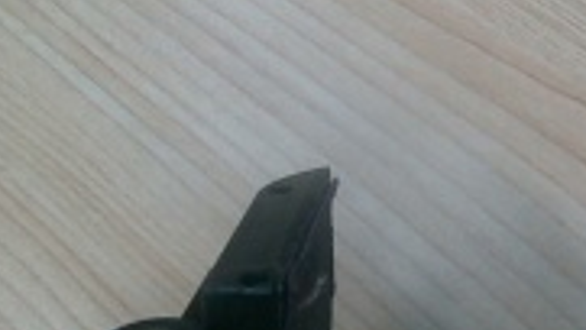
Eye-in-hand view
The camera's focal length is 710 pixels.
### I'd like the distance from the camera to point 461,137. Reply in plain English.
Looks like 15 centimetres.

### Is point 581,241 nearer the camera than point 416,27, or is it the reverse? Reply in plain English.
The nearer one is point 581,241.

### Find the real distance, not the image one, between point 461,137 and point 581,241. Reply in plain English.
My estimate is 3 centimetres.

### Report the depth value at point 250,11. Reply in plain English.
17 centimetres, roughly.

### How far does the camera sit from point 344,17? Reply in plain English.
It's 17 centimetres away.

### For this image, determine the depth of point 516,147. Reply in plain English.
It's about 15 centimetres away.

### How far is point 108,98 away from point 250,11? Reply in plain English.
About 4 centimetres, straight-line.

